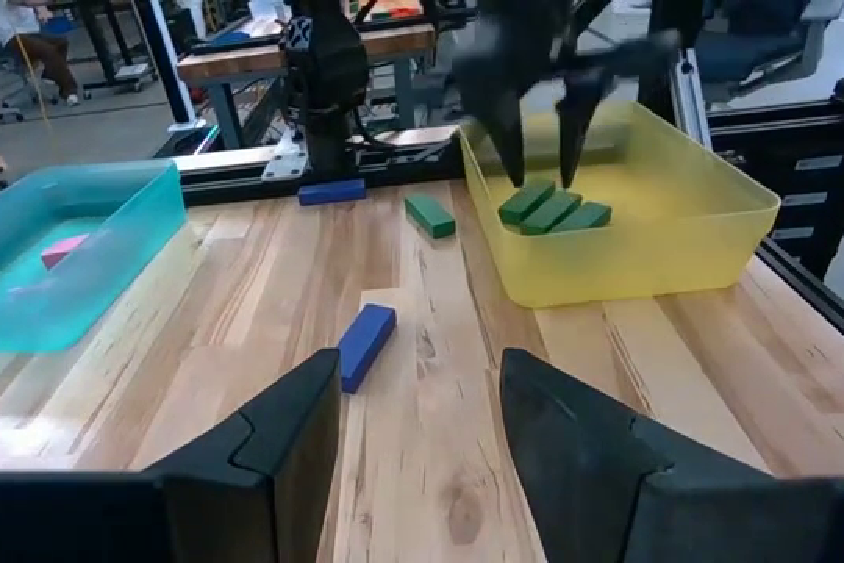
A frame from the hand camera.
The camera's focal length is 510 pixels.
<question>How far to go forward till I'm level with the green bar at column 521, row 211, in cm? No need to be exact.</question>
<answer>approx. 36 cm</answer>
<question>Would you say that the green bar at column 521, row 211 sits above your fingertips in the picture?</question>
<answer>yes</answer>
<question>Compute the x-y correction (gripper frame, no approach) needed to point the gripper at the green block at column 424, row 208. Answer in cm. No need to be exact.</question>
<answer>3 cm right / 4 cm down</answer>
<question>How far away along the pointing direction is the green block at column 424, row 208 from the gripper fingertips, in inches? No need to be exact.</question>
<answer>approx. 16 in</answer>
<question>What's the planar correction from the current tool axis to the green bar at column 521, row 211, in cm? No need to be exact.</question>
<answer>12 cm right / 4 cm down</answer>
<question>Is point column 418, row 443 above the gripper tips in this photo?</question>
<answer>no</answer>
